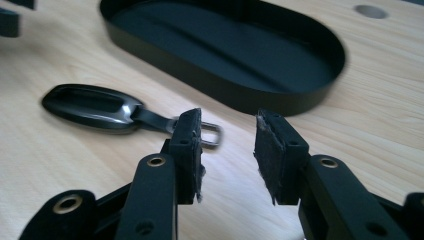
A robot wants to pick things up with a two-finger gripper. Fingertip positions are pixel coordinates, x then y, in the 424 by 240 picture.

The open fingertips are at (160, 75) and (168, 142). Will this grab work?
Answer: No

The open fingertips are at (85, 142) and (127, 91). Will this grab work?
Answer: Yes

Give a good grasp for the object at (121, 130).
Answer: [[87, 142], [125, 91]]

